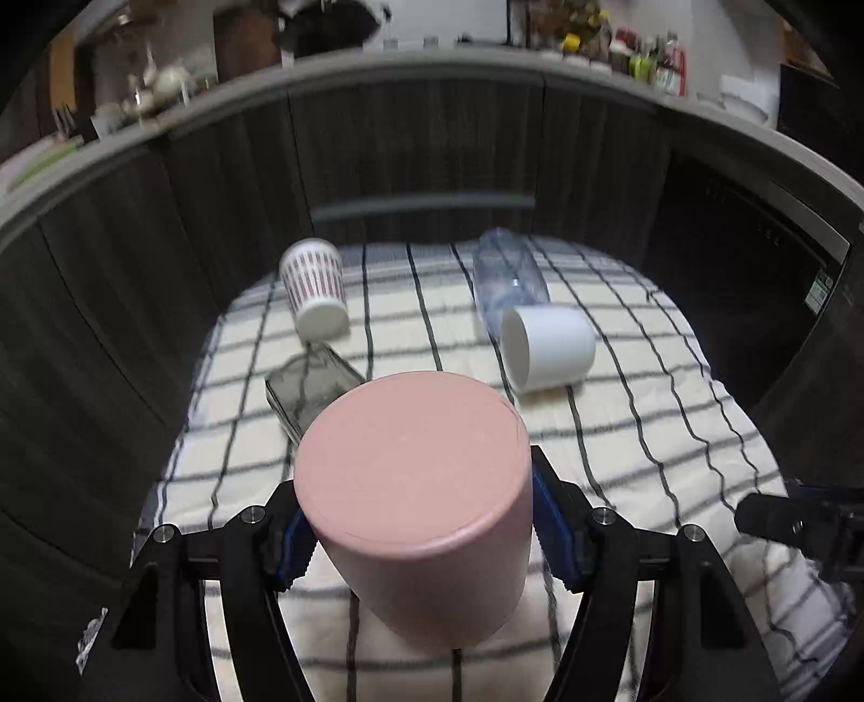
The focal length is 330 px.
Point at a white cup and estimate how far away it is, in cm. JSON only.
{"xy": [547, 342], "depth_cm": 23.1}
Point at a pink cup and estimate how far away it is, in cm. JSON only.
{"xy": [412, 473], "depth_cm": 7.1}
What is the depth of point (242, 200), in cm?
69.3
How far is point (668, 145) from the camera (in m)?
0.599
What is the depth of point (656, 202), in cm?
74.6
